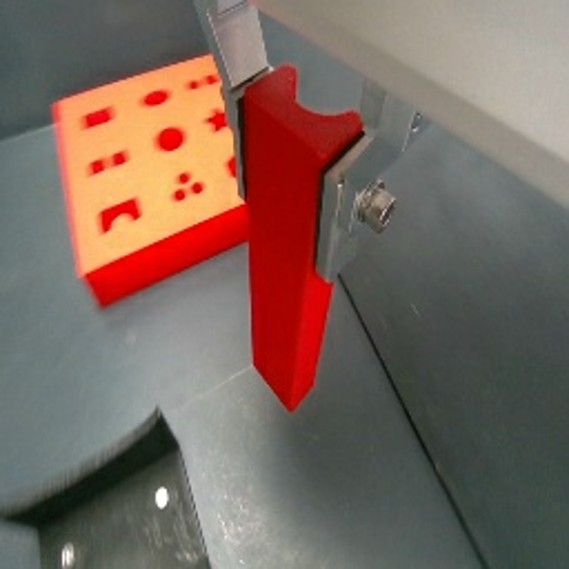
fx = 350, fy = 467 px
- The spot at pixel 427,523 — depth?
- It's roughly 29.9 centimeters from the lens.
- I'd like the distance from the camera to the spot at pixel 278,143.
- It's 12.5 centimeters away.
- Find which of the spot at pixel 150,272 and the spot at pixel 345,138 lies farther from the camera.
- The more distant is the spot at pixel 150,272.
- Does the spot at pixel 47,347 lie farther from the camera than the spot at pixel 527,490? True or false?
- True
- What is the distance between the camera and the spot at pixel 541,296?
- Depth: 27.0 centimeters.
